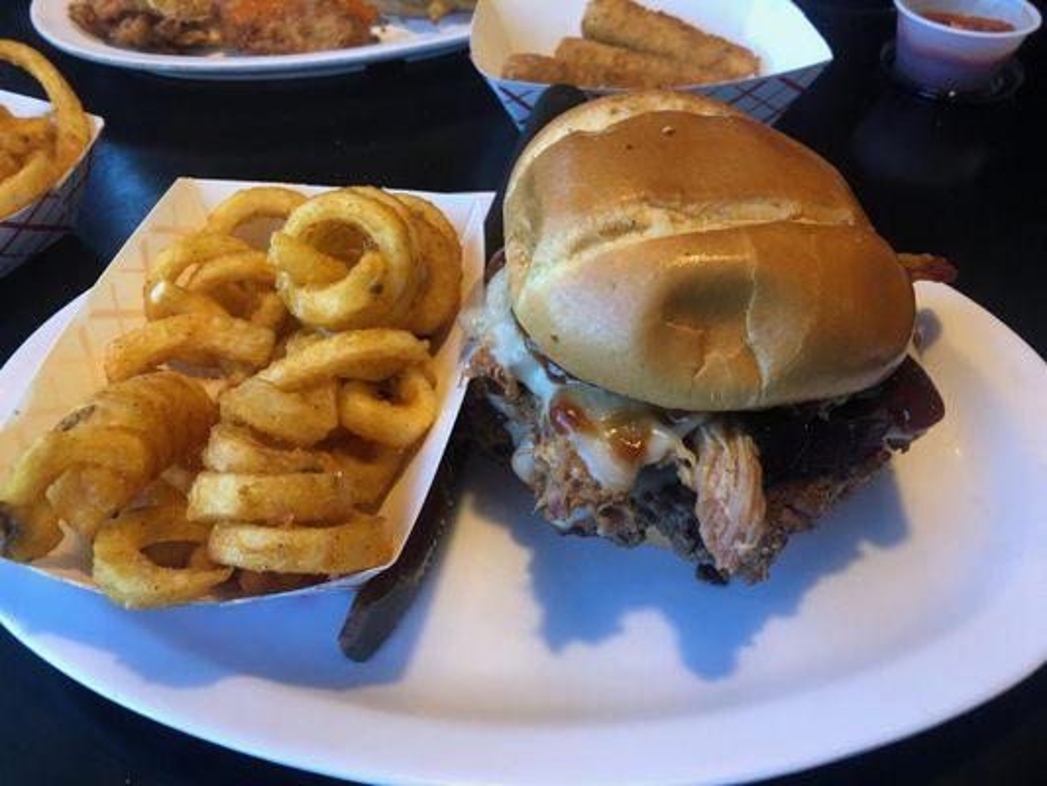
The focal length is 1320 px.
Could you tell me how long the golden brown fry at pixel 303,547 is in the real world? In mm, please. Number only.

43

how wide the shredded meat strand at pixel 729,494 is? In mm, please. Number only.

16

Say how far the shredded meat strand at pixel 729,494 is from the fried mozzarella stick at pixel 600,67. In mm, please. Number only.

291

